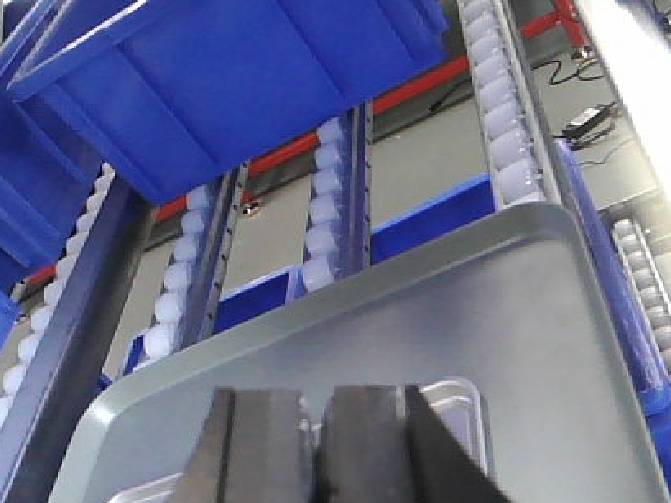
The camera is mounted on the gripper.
<question>Camera distance of the grey tray at x=522, y=331? Reply in plain English.</question>
<answer>Relative to the camera, the grey tray at x=522, y=331 sits at a depth of 15.9 inches.</answer>
<question>What's the spatial distance between the spot at x=219, y=109 and the grey tray at x=522, y=331? Reply in plain English.</question>
<answer>Measured in 3D, the distance from the spot at x=219, y=109 to the grey tray at x=522, y=331 is 15.7 inches.</answer>
<question>Out of the spot at x=441, y=484 and the spot at x=219, y=109, which is closer in? Reply in plain English.</question>
<answer>In the depth comparison of the spot at x=441, y=484 and the spot at x=219, y=109, the closer one is the spot at x=441, y=484.</answer>
<question>Need depth of the spot at x=528, y=211 from the camera. Reply in plain English.</question>
<answer>The spot at x=528, y=211 is at a depth of 17.5 inches.</answer>
<question>how far between the spot at x=50, y=326 and the spot at x=528, y=211
Reply in plain English.</question>
<answer>The vector from the spot at x=50, y=326 to the spot at x=528, y=211 has a length of 16.7 inches.</answer>
<question>Depth reading at the spot at x=50, y=326? Reply in plain English.</question>
<answer>Seen from the camera, the spot at x=50, y=326 lies at a depth of 26.8 inches.</answer>
<question>Depth order question: does the spot at x=481, y=237 come after the spot at x=40, y=255 going away from the camera?</question>
<answer>No</answer>
<question>So how far away from us is the spot at x=58, y=324 in this picture? Reply in plain English.</question>
<answer>The distance between the lens and the spot at x=58, y=324 is 26.6 inches.</answer>
